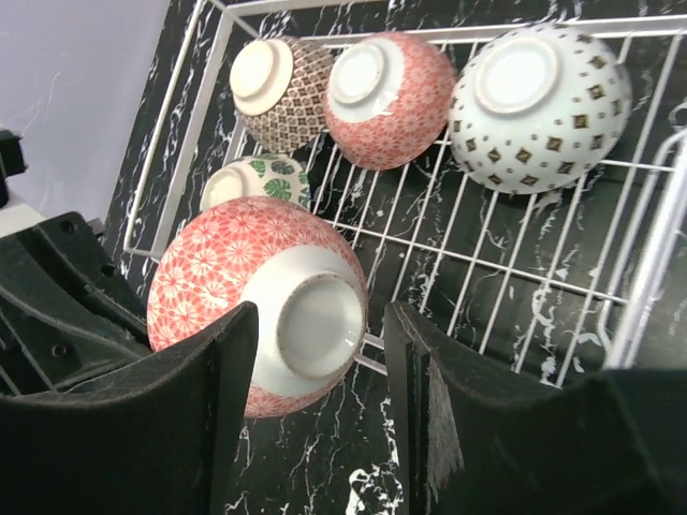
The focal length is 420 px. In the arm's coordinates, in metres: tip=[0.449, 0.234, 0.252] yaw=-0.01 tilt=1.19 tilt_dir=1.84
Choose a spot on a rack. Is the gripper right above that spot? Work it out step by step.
Rack: at (638, 299)
Where the gripper would land: (493, 334)
Error right in the image ~ 0.098 m
Error up in the image ~ 0.015 m
Image right, in the arm's axes = (cos(yaw), sin(yaw)) = (cos(-0.01), sin(-0.01)) = (1.000, -0.010)
Image up, in the arm's axes = (-sin(yaw), cos(yaw)) = (0.010, 1.000)
Move = error right * image right + error up * image up = 0.098 * (1.000, -0.010) + 0.015 * (0.010, 1.000) = (0.098, 0.014) m
New position = tip + move = (0.449, 0.234) + (0.098, 0.014) = (0.547, 0.248) m
Distance to move = sqrt(0.098**2 + 0.014**2) = 0.099 m
Lined up (within 0.02 m)? 0.099 >= 0.02, so no
